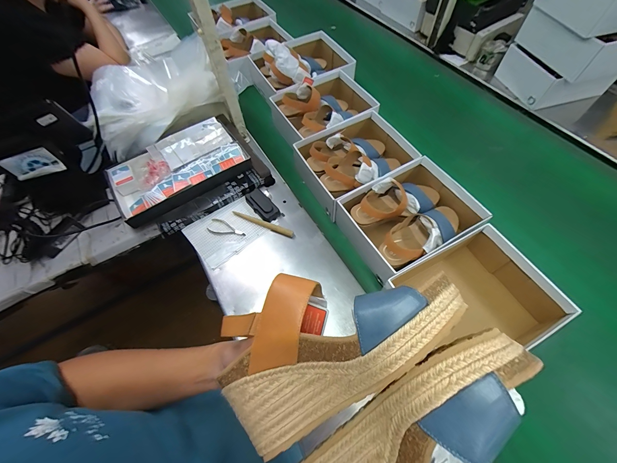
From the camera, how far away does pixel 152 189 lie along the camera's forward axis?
0.713 meters

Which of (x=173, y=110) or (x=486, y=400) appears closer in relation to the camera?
(x=486, y=400)

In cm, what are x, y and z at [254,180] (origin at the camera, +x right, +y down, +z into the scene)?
(-15.2, -14.4, 74.9)

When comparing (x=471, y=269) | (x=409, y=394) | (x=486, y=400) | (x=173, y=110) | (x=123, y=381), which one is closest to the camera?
(x=486, y=400)

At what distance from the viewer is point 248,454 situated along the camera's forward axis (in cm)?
29.6

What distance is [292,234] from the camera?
26.49 inches

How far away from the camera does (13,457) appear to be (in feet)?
0.534

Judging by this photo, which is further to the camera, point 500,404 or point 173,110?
point 173,110

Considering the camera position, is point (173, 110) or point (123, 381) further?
point (173, 110)

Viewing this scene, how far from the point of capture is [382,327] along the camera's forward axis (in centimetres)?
20.0

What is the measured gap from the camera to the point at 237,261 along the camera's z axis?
0.658 meters

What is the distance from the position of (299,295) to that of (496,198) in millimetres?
918

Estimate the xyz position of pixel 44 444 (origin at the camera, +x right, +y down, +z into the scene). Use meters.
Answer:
(-0.175, 0.141, 0.176)

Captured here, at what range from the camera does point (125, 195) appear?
28.72 inches

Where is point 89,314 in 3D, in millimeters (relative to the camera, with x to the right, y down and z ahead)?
(-1082, 411, 1318)

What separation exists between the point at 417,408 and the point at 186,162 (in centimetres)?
75.6

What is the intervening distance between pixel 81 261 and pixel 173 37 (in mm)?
1139

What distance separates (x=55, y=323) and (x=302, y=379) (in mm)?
1605

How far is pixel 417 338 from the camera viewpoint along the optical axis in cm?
19.3

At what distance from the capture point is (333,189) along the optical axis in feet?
2.220

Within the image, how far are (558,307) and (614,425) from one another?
243 mm

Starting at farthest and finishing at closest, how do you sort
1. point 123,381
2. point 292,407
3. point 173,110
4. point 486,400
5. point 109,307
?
1. point 109,307
2. point 173,110
3. point 123,381
4. point 292,407
5. point 486,400

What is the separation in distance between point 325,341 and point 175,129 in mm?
772
